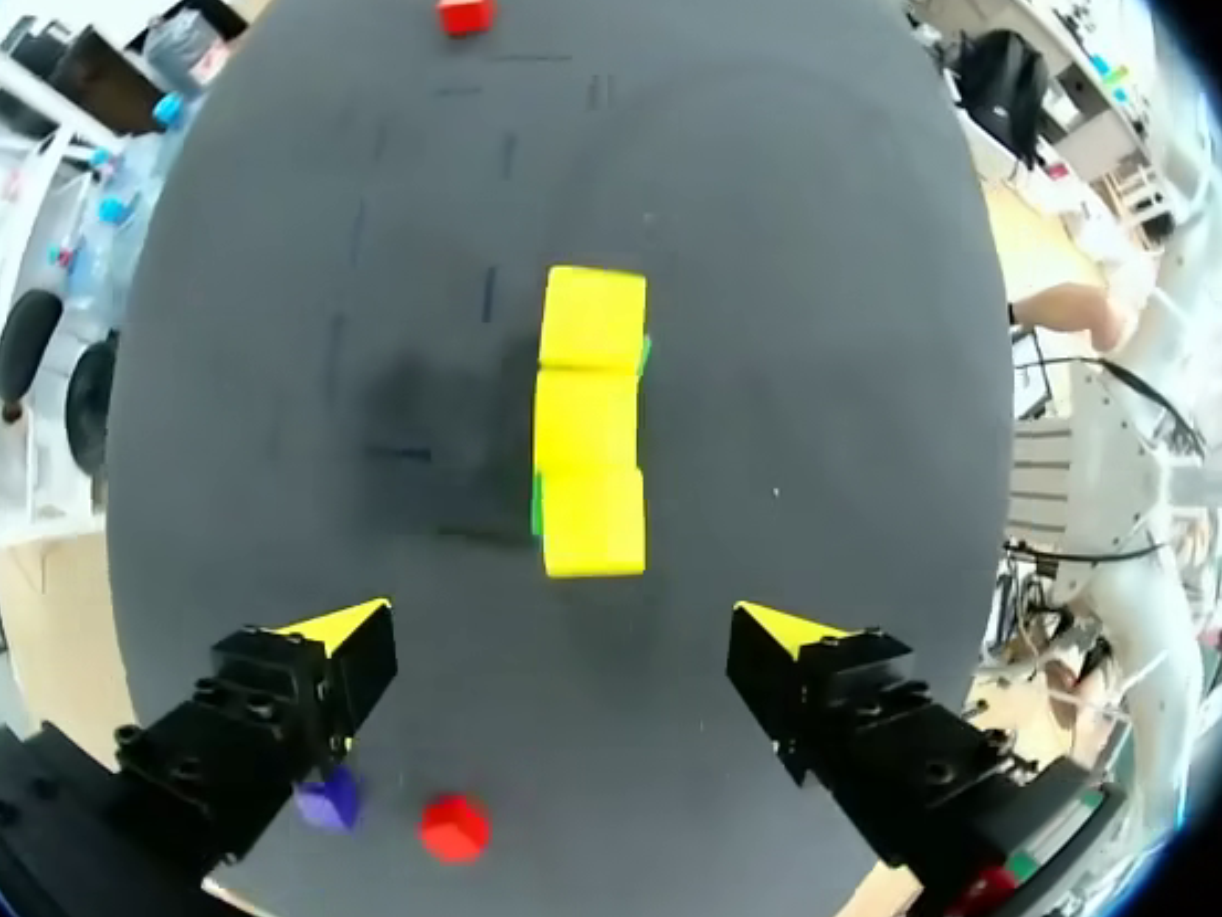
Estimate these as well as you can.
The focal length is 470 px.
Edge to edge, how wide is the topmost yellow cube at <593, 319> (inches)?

1.2

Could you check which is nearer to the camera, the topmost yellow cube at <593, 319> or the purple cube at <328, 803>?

topmost yellow cube

